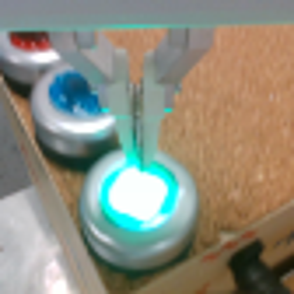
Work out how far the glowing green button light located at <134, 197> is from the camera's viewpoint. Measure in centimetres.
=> 19.7 cm
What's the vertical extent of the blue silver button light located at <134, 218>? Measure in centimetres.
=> 3.9 cm
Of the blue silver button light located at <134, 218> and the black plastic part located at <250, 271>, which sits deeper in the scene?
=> the black plastic part
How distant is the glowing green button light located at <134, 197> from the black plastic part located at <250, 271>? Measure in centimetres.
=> 12.9 cm
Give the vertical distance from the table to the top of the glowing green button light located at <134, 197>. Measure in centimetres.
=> 4.0 cm
